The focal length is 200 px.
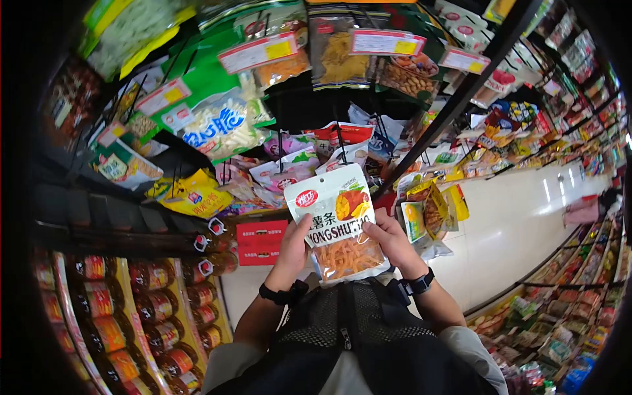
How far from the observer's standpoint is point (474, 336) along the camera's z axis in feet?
0.79

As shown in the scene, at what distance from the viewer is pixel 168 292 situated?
71.7cm

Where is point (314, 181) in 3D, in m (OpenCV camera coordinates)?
(-0.033, -0.032, 0.385)

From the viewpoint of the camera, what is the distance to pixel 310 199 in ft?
1.26

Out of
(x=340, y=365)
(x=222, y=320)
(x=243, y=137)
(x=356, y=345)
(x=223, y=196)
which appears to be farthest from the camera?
(x=222, y=320)

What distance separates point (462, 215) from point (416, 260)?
598mm

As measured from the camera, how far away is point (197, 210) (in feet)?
2.63

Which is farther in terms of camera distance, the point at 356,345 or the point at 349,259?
the point at 349,259

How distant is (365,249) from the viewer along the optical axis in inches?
15.71

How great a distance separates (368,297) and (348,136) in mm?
595

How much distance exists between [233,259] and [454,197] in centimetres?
139.6

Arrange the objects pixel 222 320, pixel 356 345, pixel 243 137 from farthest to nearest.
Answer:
pixel 222 320 > pixel 243 137 > pixel 356 345

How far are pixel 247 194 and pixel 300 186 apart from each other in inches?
20.21

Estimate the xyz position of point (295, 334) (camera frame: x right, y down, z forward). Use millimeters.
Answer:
(-53, 195, 241)

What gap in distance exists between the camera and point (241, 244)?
1.15 metres

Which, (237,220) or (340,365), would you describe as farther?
(237,220)

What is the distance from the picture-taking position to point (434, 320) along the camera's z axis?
0.32 meters

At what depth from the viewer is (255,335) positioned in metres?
0.32

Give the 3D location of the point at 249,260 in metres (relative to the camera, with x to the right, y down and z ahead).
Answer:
(-0.494, 0.365, 1.105)

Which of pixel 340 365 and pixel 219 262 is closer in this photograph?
pixel 340 365

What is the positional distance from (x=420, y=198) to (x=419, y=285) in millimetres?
640

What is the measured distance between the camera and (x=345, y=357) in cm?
19.6

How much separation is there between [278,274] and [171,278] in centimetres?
89.4
